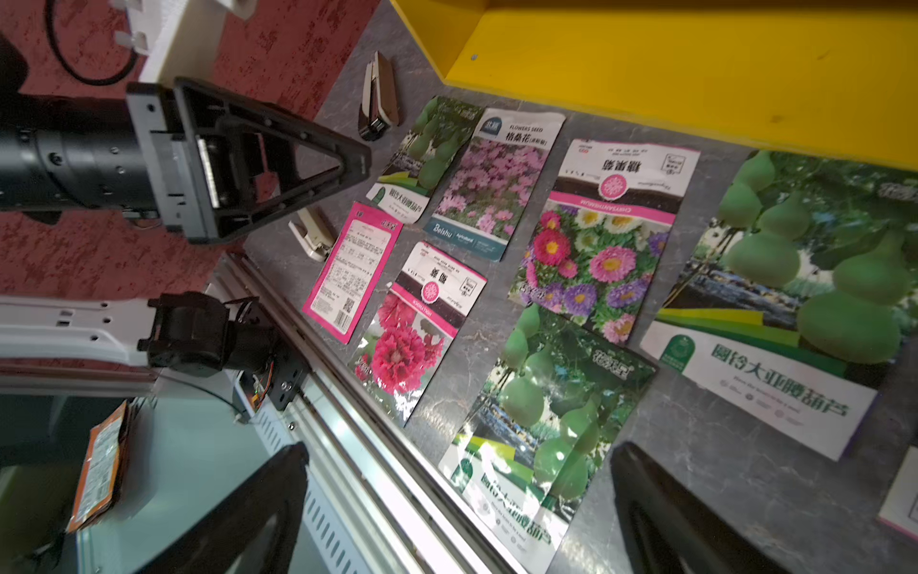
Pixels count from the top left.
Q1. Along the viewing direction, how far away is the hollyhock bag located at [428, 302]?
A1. 14.7 in.

